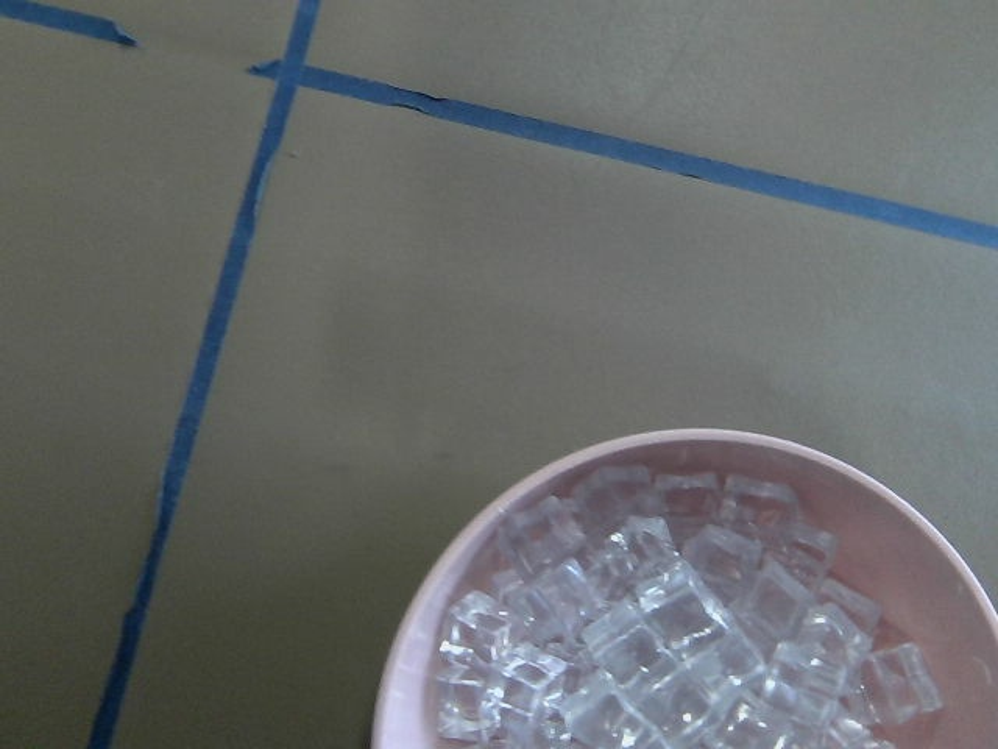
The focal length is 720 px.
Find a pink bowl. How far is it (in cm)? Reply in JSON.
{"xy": [895, 557], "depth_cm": 24.7}
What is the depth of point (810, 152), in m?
0.330
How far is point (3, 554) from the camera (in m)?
0.328
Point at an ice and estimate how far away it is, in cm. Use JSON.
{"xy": [725, 557], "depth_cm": 26.9}
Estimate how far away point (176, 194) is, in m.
0.335
